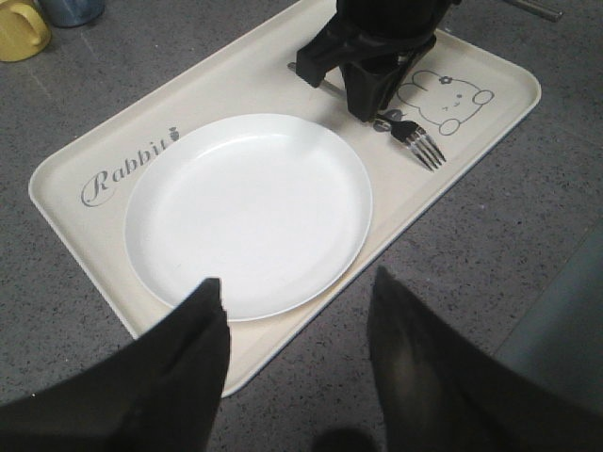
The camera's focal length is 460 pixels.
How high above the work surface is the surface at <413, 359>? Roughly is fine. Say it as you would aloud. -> twenty centimetres
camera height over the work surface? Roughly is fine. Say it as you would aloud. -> twenty-nine centimetres
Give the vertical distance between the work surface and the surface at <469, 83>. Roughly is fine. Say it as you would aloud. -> zero centimetres
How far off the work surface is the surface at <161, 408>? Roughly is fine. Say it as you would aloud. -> twenty-two centimetres
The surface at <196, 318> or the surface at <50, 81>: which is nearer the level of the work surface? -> the surface at <50, 81>
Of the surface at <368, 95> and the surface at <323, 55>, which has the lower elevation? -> the surface at <368, 95>
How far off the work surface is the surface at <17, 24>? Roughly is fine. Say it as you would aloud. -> four centimetres
